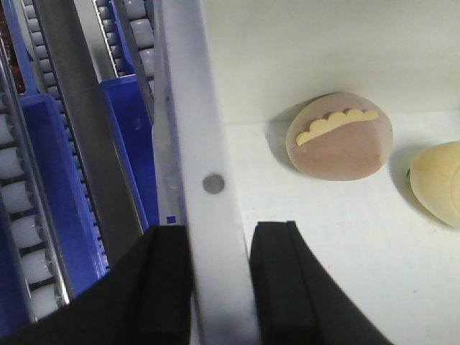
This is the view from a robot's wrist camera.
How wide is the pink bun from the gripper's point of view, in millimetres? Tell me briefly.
The pink bun: about 92 millimeters.

